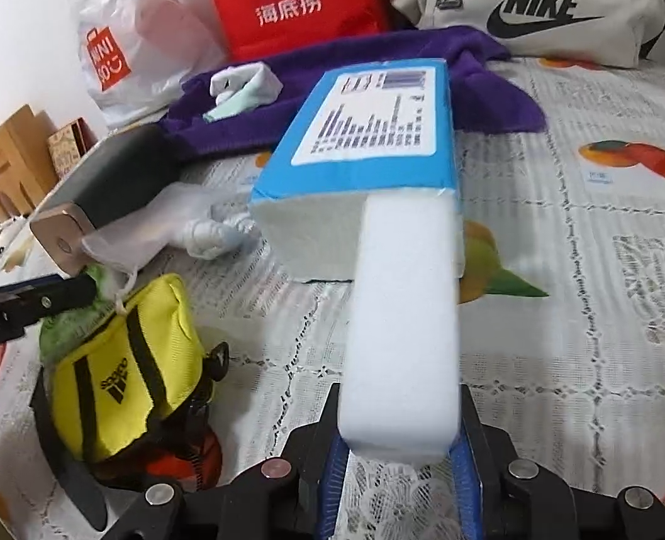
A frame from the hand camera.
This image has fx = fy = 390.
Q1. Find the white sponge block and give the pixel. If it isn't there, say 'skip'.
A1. (403, 321)

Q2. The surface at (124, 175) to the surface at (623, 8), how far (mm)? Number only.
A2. 544

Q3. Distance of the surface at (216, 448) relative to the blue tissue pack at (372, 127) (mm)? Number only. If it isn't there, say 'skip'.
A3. 160

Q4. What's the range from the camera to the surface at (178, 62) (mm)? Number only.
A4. 480

